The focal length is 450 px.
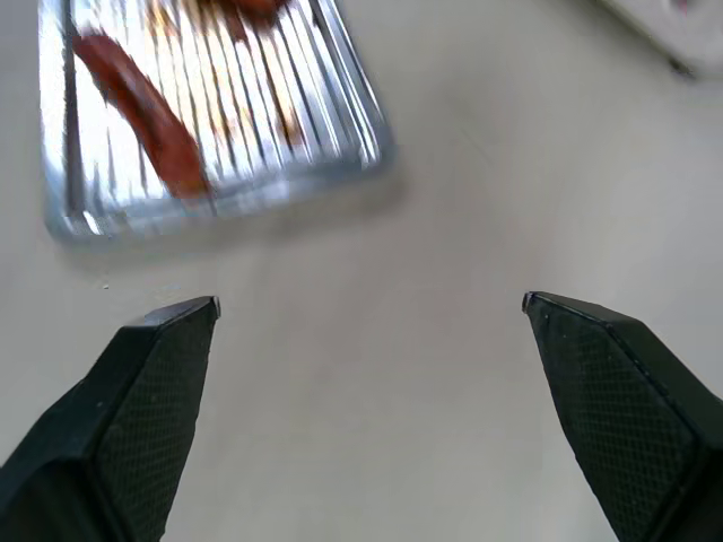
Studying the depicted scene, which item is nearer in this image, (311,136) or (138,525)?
(138,525)

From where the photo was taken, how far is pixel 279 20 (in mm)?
245

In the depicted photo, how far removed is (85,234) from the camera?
0.196m

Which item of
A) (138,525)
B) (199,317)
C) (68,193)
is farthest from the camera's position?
(68,193)

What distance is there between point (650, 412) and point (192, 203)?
0.188m

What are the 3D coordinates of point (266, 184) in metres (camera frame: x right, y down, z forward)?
(-0.042, -0.040, 0.207)

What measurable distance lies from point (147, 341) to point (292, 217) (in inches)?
5.30

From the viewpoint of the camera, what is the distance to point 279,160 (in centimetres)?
21.1

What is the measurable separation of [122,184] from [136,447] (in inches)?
6.79

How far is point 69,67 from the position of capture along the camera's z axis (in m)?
0.226

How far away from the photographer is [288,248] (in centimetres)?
19.3

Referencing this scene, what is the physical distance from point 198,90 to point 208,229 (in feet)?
0.260

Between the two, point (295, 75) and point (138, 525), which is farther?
point (295, 75)

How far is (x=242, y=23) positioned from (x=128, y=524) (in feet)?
0.831

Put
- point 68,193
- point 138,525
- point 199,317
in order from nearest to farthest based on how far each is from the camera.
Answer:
point 138,525
point 199,317
point 68,193

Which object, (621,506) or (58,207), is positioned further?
(58,207)

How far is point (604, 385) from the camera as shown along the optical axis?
73 millimetres

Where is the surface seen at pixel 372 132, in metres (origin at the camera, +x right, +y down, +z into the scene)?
(0.008, -0.067, 0.218)

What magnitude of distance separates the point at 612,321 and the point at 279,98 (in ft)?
0.639

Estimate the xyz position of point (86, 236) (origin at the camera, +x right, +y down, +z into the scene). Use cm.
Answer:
(-11.9, -1.5, 19.5)

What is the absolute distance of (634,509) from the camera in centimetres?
6.5

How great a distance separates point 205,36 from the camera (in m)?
0.239

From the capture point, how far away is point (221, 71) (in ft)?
0.755
